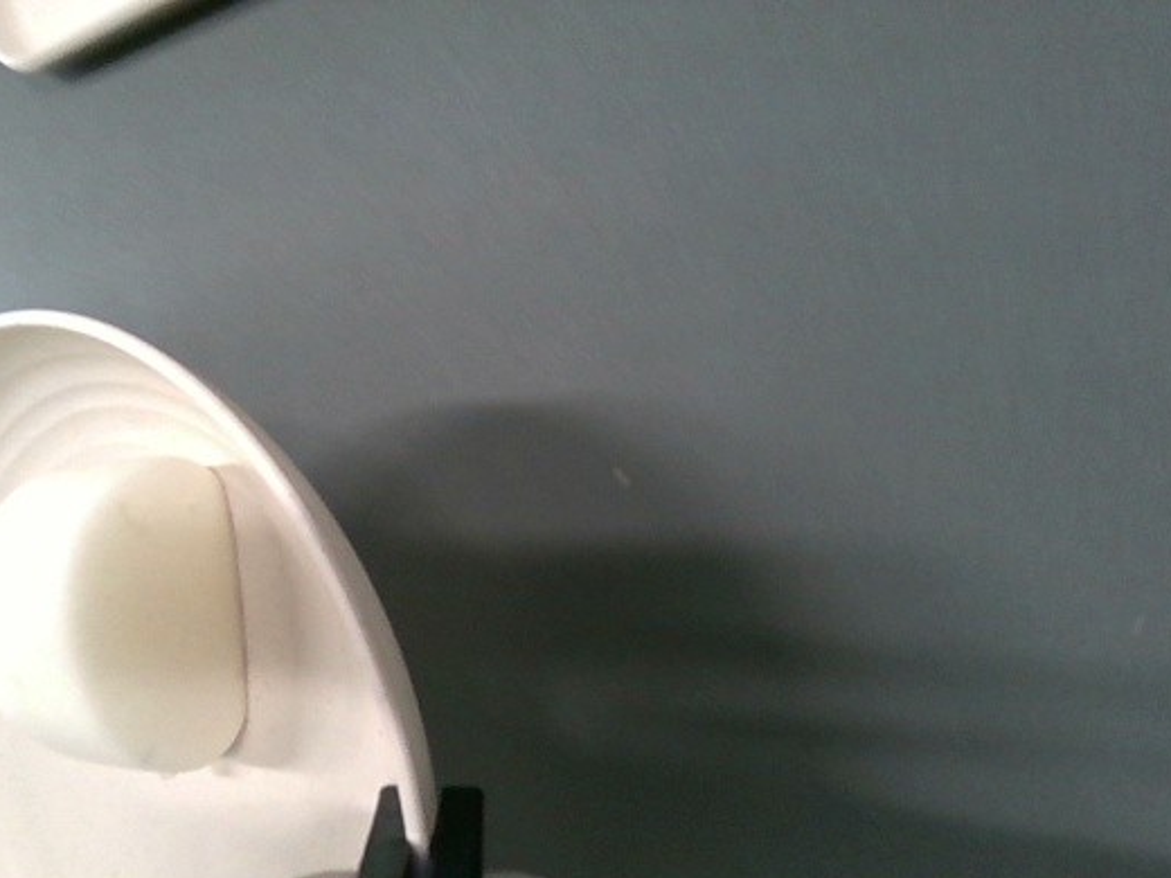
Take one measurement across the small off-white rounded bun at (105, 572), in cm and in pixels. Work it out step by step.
Real size ≈ 5.4 cm
Edge pixels: (105, 464), (105, 762)
Size in pixels = 762 - 464 = 298 px
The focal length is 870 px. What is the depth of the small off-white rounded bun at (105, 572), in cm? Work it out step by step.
Distance from the camera = focal length · real size / size in pixels = 870 · 5.4 / 298 = 15.8 cm
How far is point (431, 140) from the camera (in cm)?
23.2
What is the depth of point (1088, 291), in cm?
16.3
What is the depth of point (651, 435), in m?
0.22
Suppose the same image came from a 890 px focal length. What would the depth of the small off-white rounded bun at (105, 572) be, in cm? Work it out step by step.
Distance from the camera = focal length · real size / size in pixels = 890 · 5.4 / 298 = 16.1 cm
